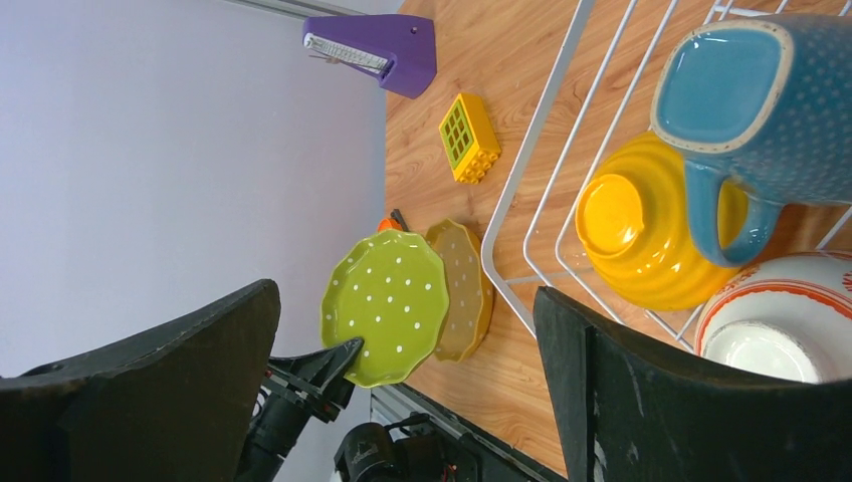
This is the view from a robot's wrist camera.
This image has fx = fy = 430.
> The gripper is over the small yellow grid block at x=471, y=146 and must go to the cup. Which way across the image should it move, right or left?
right
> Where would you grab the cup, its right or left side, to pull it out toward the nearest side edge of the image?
right
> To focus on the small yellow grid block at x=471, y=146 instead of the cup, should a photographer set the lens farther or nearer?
farther
